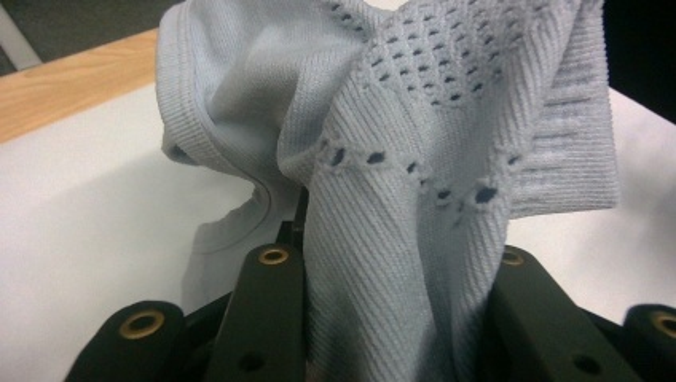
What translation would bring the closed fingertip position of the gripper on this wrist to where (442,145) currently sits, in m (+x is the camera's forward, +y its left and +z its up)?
(-0.040, -0.013, 0.017)

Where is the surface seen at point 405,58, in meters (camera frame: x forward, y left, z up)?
(0.072, -0.014, 0.028)

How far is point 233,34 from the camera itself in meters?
0.102

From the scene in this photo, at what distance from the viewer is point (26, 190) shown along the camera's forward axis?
0.226 meters

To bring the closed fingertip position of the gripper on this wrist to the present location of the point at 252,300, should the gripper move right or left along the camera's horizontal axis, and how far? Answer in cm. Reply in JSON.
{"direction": "left", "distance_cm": 2.5}

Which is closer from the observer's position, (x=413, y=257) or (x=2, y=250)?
(x=413, y=257)

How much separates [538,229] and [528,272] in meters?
0.239

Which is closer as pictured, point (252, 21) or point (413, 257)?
point (413, 257)

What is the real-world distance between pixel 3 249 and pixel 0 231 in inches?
0.51

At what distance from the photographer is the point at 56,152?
0.245 metres

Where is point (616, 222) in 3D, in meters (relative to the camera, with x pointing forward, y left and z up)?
(0.298, -0.241, -0.026)

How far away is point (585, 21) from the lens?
72 mm

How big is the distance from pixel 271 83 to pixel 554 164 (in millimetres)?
72

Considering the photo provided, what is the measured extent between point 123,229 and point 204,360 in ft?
0.640

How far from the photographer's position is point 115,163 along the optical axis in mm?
248

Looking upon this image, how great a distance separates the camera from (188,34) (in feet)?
0.326

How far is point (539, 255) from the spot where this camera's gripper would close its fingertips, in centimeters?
21.4

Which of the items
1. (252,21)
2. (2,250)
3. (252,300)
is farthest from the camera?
(2,250)

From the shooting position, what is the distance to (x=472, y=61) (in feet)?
0.237

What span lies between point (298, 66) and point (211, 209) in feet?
0.585

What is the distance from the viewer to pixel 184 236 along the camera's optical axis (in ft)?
0.743

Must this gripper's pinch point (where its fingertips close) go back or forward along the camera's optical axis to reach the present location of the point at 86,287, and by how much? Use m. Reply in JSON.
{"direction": "forward", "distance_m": 0.087}

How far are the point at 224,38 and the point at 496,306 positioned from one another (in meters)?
0.100

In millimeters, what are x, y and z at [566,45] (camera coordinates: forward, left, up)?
(74, -49, 32)

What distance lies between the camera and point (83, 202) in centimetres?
22.8

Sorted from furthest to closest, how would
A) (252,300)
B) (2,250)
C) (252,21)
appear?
1. (2,250)
2. (252,21)
3. (252,300)

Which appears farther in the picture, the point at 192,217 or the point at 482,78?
the point at 192,217
